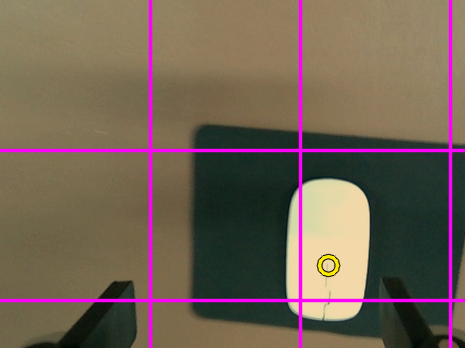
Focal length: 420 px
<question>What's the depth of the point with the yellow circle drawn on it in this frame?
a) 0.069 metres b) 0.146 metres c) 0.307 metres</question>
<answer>c)</answer>
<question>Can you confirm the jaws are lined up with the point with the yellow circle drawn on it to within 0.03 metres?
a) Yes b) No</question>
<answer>b)</answer>
